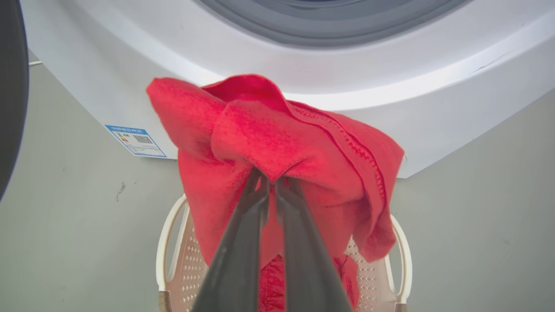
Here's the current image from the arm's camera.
<question>How far back from the lens is pixel [213, 18]?</question>
<answer>0.209 meters</answer>
<question>Find the depth of pixel [232, 64].</question>
<answer>0.256 meters</answer>
<question>Let me know the depth of pixel [105, 118].</question>
<answer>0.335 meters</answer>
<question>Out of pixel [438, 192] and pixel [351, 35], which is closer in?</question>
<answer>Pixel [351, 35]</answer>
<question>What distance is pixel [394, 11] from the camera at?</question>
<answer>0.193 meters</answer>
<question>depth from camera for pixel [497, 214]</question>
<answer>0.484 meters</answer>
<question>How far does pixel [438, 192] sit from pixel [232, 64]?</question>
<answer>0.544 meters</answer>
